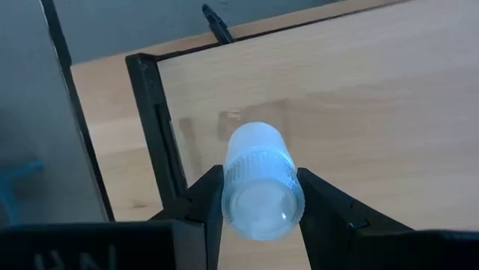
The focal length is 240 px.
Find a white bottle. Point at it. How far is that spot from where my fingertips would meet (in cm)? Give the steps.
Where the fingertips would meet: at (264, 179), depth ≈ 11.0 cm
White bottle: at (263, 197), depth ≈ 8.4 cm
Forward = object depth - fingertip depth = 8.4 - 11.0 = -2.6 cm
Right of the fingertips ≈ -0.2 cm
Down from the fingertips ≈ 0.2 cm
Straight-line distance = √(forward² + right² + down²) = √((-2.6)² + (-0.2)² + 0.2²) = 2.6 cm
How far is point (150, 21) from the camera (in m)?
0.959
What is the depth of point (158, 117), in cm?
16.5
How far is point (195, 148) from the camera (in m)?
0.197
